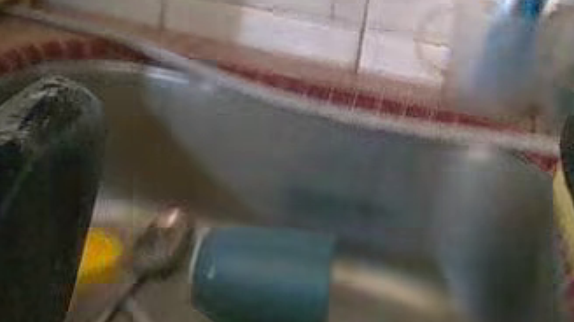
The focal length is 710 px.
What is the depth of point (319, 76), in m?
0.58
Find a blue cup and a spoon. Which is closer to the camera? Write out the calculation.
Blue cup: at (258, 279), depth ≈ 45.9 cm
Spoon: at (140, 252), depth ≈ 54.9 cm
Compare the depths: 45.9 < 54.9
Answer: blue cup
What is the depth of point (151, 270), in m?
0.54
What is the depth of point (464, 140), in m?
0.49
